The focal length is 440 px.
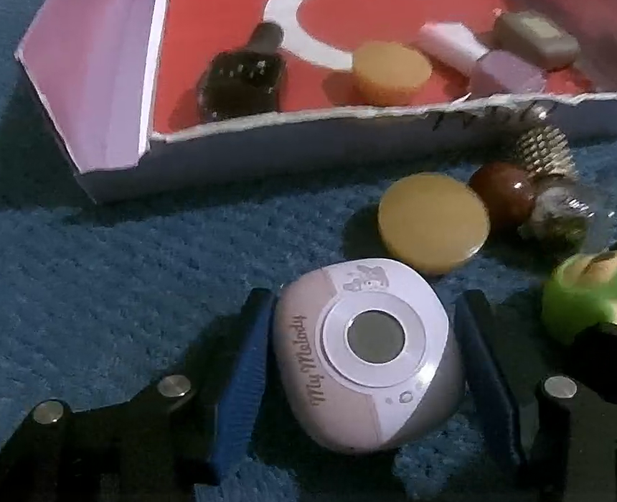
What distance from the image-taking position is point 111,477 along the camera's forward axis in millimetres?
73

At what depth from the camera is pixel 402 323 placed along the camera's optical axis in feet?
0.344

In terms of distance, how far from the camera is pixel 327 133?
0.137 meters

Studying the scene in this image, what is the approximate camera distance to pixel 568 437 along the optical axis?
0.062 m

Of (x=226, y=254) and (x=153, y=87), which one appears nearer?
(x=226, y=254)

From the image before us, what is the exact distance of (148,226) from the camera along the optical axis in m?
0.152

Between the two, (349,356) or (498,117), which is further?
(498,117)

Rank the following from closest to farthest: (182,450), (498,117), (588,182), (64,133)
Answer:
(182,450) < (64,133) < (498,117) < (588,182)

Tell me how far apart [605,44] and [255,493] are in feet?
1.044

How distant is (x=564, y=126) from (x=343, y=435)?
16.4 cm

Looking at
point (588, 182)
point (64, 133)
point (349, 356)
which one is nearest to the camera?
point (349, 356)

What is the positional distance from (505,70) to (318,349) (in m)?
0.171

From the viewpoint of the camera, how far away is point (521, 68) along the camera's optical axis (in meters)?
0.192

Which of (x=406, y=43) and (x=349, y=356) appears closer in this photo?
(x=349, y=356)

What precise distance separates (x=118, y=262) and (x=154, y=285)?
0.67 inches

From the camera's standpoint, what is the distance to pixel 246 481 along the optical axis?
10.9cm

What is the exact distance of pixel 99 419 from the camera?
3.09 inches

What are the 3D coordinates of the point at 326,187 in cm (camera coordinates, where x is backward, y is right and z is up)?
(-16.7, 0.7, 2.4)

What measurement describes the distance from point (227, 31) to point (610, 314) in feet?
0.755

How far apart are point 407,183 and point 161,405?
10.9cm

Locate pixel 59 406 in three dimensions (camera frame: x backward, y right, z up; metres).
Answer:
(-0.077, -0.051, -0.033)

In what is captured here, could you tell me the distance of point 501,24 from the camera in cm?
22.5

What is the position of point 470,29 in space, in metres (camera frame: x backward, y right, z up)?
(-0.247, 0.104, 0.143)
